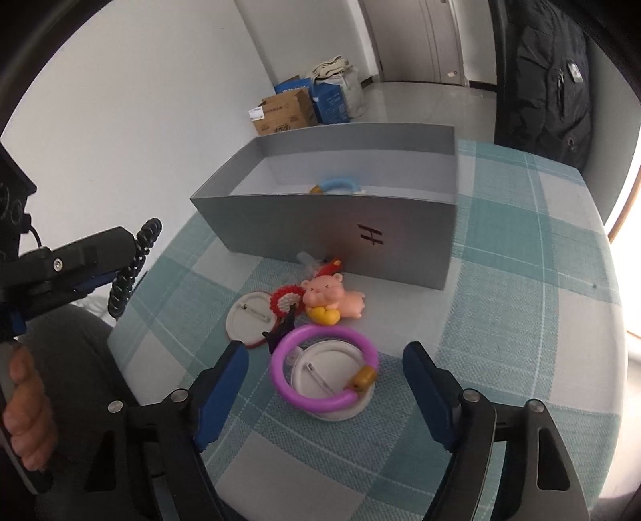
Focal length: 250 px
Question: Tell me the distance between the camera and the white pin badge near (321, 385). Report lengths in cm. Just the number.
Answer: 11.7

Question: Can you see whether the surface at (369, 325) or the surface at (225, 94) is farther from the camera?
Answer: surface at (225, 94)

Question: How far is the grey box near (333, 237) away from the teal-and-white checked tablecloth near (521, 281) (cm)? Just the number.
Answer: 12.3

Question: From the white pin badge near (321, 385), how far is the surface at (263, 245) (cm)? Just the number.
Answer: 10.9

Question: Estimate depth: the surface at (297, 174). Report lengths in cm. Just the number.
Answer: 22.8

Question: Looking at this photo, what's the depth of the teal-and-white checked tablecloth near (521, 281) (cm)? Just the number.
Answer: 12.0

